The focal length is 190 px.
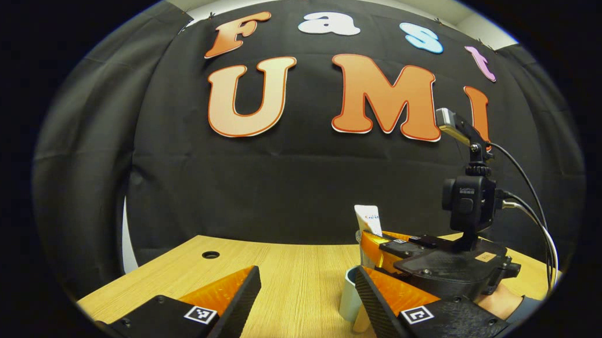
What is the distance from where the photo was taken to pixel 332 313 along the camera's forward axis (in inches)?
8.81

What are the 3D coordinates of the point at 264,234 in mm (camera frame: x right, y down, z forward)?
(-124, 245, 572)

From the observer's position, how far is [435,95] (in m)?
0.493

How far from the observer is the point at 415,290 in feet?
0.250

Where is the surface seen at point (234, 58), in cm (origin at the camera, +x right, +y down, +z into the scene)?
(-23.7, -46.0, 52.5)

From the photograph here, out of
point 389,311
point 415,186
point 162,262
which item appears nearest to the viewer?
point 389,311

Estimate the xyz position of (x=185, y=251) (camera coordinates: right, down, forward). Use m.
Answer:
(-0.367, 0.279, 0.445)

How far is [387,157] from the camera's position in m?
0.518

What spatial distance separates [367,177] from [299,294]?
0.405 meters

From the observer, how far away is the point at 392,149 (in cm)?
51.5

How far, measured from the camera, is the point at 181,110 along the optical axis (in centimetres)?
54.5

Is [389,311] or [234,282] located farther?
[234,282]

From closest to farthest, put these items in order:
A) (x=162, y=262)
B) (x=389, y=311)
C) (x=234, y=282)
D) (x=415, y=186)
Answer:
(x=389, y=311) < (x=234, y=282) < (x=162, y=262) < (x=415, y=186)

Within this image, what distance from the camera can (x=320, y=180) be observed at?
0.540 metres

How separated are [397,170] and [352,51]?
483 mm

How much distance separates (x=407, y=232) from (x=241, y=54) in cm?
92.8

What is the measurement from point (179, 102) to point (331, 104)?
1.772 feet

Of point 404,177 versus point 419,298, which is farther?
point 404,177

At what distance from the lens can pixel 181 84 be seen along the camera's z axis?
0.539 metres

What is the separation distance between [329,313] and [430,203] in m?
0.524

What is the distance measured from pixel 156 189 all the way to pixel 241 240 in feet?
1.266

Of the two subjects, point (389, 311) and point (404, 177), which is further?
point (404, 177)

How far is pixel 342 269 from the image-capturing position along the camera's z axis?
1.270 feet
